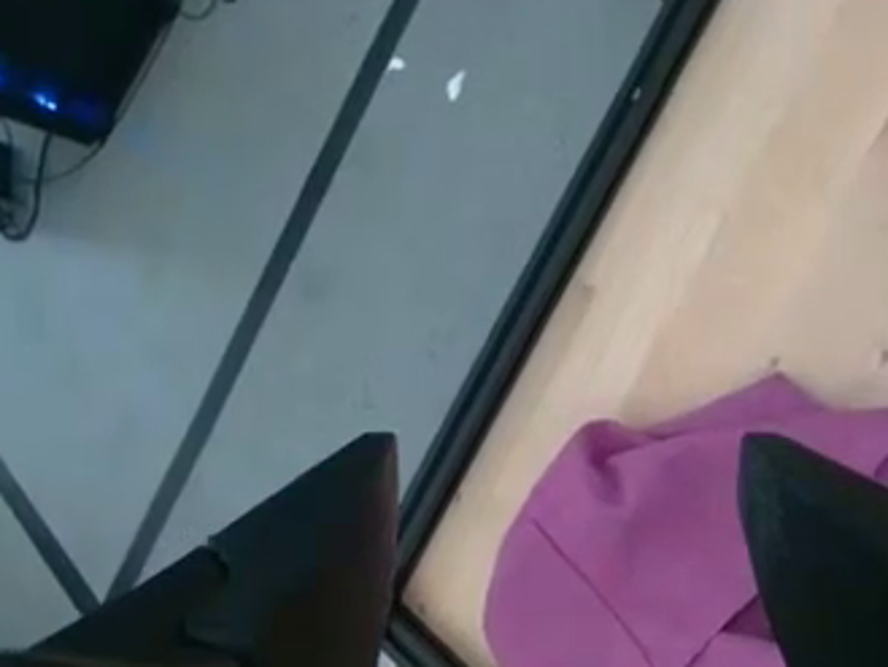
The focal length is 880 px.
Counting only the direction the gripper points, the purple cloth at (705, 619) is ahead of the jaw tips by 22.5 centimetres.
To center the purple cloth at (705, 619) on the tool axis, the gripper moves 8.3 centimetres right and 19.9 centimetres down.
